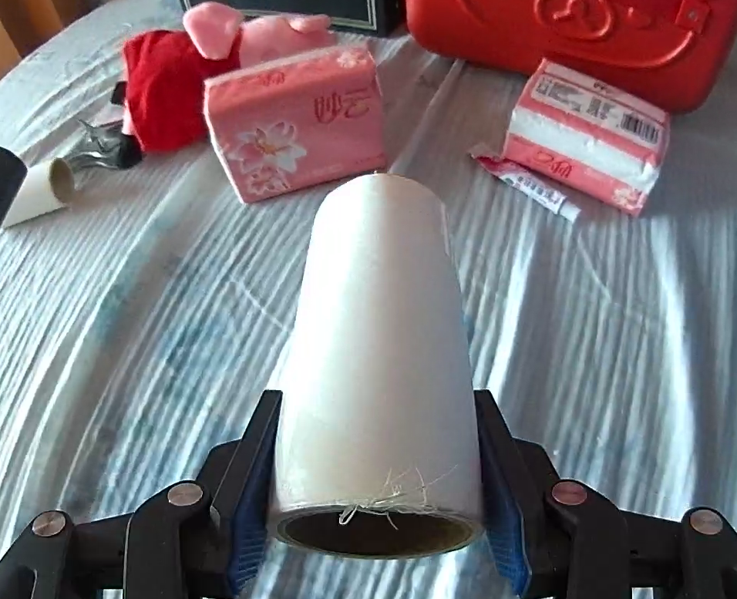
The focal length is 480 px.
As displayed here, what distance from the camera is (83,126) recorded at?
0.41 m

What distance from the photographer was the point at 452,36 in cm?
35.9

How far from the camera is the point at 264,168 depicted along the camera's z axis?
314 mm

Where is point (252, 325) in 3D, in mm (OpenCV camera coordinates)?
(-74, 17, 300)

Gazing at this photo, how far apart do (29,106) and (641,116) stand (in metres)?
0.66

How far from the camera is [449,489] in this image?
0.08 m

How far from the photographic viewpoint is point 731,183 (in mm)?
324

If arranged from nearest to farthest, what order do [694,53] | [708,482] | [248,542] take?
[248,542] → [708,482] → [694,53]

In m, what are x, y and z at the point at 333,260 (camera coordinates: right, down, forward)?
(-0.009, -0.010, 0.125)

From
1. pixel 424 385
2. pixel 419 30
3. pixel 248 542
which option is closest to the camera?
pixel 248 542

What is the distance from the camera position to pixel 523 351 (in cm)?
27.7

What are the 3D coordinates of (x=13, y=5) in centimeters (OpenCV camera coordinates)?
(-61.8, -49.0, 52.6)

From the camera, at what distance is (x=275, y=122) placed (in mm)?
287

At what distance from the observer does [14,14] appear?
538 millimetres

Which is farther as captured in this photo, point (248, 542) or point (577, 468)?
point (577, 468)

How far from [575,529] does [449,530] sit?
39 millimetres

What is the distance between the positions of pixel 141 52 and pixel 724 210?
0.50m

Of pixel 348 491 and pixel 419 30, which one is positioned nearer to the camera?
pixel 348 491

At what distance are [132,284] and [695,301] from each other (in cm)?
40.6

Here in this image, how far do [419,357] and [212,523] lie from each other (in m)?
0.05

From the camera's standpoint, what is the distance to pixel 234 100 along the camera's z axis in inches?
10.73

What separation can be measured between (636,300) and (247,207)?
285 mm
